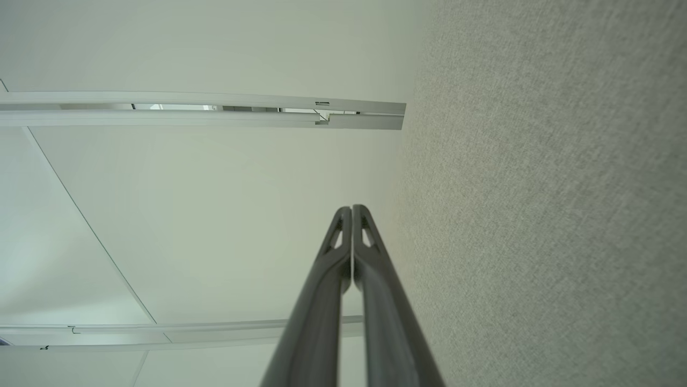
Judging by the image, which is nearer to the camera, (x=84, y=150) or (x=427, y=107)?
(x=427, y=107)

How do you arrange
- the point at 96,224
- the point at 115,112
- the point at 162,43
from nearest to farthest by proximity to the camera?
the point at 162,43 → the point at 115,112 → the point at 96,224

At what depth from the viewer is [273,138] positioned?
0.74 m

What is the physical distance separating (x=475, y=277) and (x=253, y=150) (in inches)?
26.74

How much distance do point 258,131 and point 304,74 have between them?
19.8 centimetres

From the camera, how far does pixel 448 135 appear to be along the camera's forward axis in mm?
249

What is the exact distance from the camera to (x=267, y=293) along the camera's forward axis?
115.0cm

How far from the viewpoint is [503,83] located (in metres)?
0.18

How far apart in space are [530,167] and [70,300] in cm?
158.8

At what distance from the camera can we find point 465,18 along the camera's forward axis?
0.23m

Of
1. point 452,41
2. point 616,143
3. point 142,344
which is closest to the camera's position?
point 616,143

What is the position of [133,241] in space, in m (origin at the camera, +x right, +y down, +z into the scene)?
(-0.733, 0.173, 0.922)

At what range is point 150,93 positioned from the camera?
0.65 metres

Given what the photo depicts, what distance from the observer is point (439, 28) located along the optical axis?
0.28 meters

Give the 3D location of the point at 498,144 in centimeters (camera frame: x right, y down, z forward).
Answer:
(10.9, -3.3, 18.4)

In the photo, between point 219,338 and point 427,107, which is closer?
point 427,107

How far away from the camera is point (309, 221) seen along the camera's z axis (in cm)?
92.2

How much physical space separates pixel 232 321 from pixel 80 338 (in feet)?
2.35

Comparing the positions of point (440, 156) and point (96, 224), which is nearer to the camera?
point (440, 156)

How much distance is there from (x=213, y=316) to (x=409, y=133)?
128.7 centimetres

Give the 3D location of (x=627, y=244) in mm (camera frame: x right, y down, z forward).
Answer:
(123, 23, 109)

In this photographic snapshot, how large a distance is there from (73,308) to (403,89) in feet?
5.12

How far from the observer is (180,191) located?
0.82 m
